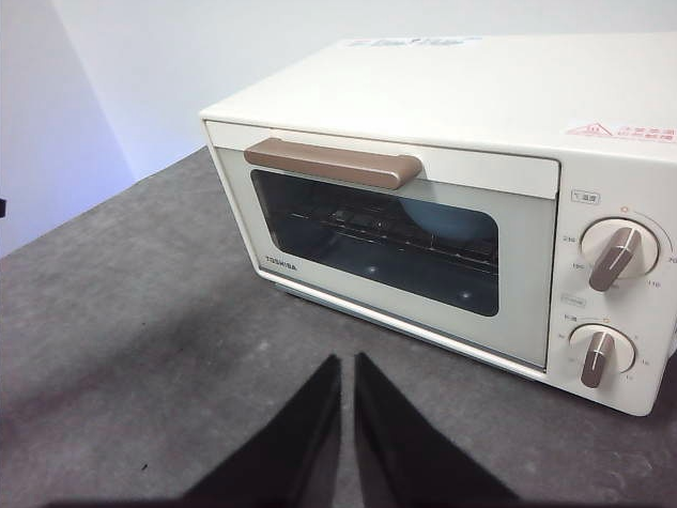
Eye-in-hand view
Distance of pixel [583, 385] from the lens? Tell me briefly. The distance between the lens and pixel [583, 385] is 12.4 in.
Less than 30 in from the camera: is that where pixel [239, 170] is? Yes
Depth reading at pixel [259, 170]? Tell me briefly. The range from the camera to pixel [259, 170] is 16.1 in.
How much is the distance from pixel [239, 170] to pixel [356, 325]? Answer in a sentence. Measured in 3D, the distance from pixel [239, 170] to pixel [356, 325] is 7.0 in.
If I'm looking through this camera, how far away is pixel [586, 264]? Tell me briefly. The camera depth at pixel [586, 264] is 10.3 in.
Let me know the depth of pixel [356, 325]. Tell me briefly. Pixel [356, 325] lies at roughly 17.8 in from the camera.
